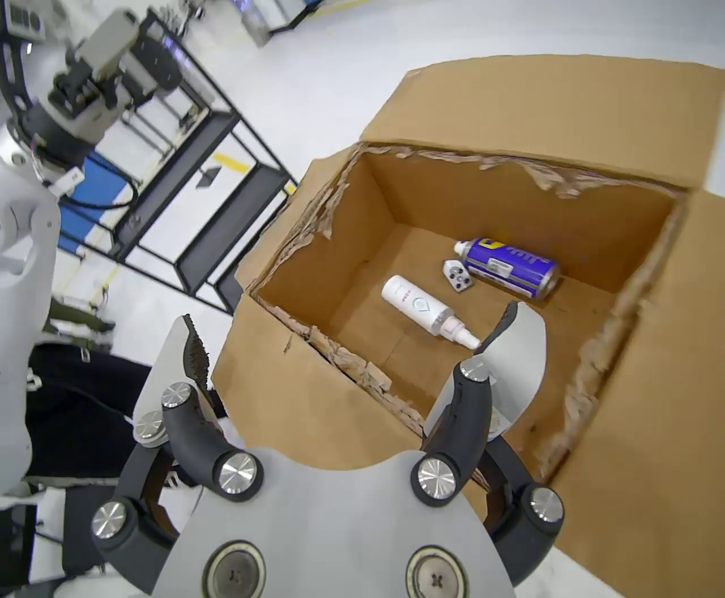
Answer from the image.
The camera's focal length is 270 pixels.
depth at the surface at column 209, row 313 - 176 centimetres
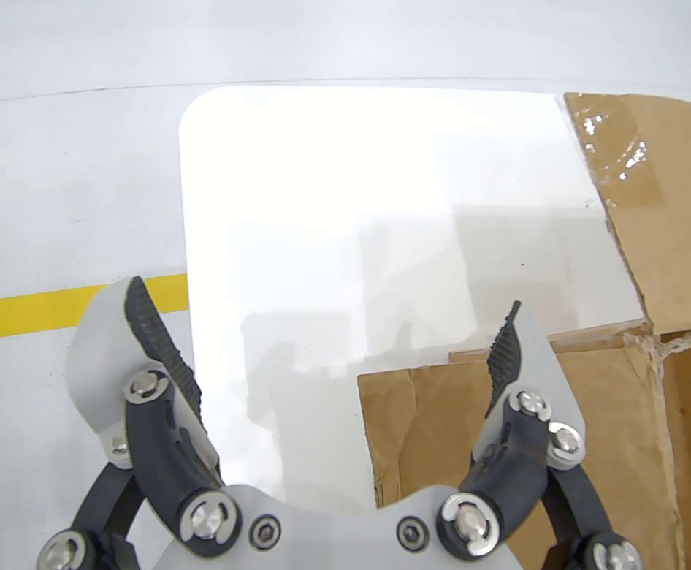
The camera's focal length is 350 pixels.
depth at the surface at column 321, row 23 - 121 centimetres
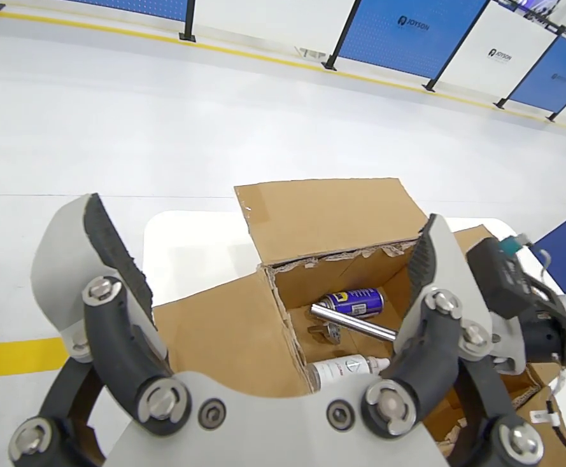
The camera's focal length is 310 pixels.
depth at the surface at column 366, row 359 - 47 centimetres
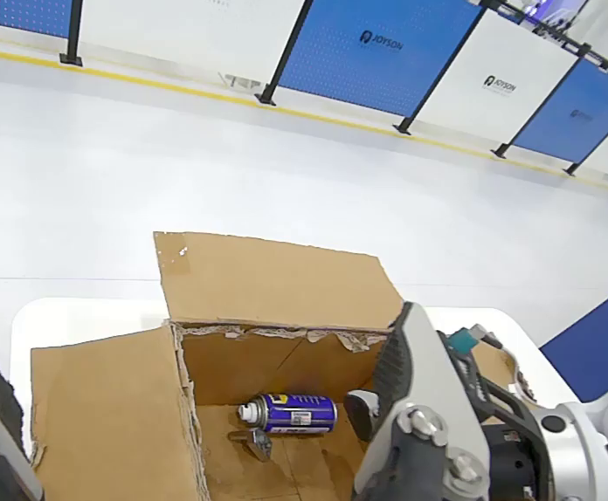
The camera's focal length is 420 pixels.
depth at the surface at column 277, row 29 - 309 centimetres
